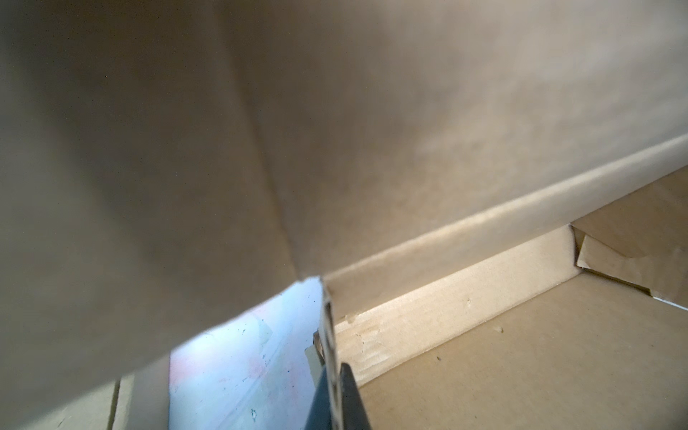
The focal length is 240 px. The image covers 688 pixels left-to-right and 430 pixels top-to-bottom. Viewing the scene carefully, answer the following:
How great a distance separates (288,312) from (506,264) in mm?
213

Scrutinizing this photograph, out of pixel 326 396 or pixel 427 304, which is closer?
pixel 326 396

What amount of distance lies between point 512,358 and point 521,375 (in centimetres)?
1.4

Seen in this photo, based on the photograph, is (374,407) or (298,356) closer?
(374,407)

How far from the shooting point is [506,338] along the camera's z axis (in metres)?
0.215

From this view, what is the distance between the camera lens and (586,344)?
0.204m

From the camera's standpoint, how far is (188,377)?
0.684 feet

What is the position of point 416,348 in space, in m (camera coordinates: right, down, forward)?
(0.070, 0.090, 0.205)

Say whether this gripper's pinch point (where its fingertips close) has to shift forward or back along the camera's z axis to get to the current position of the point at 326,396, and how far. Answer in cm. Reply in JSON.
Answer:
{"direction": "back", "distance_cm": 1.9}

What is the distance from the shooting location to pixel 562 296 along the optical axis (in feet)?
0.774

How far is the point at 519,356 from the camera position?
0.204 metres

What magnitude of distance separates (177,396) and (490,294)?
0.285m

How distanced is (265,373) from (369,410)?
0.295ft

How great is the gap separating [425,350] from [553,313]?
5.15 inches

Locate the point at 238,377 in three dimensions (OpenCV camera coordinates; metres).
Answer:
(-0.081, 0.113, 0.205)

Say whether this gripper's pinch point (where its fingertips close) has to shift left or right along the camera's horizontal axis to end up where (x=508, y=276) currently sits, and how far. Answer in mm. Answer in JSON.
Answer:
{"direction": "right", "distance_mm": 164}

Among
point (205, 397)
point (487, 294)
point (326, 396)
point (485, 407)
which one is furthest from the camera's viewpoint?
point (487, 294)

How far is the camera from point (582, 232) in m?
0.229

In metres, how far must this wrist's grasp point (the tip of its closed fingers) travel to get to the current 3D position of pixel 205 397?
0.163

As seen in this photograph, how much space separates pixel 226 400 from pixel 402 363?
0.146m

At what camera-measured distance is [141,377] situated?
0.558 feet

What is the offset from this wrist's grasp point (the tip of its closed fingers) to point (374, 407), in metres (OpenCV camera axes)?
(0.031, 0.070, 0.087)

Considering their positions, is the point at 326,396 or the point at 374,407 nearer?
the point at 326,396

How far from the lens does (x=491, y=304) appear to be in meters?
0.224

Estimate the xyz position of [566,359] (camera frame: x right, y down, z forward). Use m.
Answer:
(0.191, 0.095, 0.197)

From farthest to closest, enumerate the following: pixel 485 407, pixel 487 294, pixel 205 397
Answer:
pixel 487 294
pixel 205 397
pixel 485 407

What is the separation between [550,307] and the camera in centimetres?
22.9
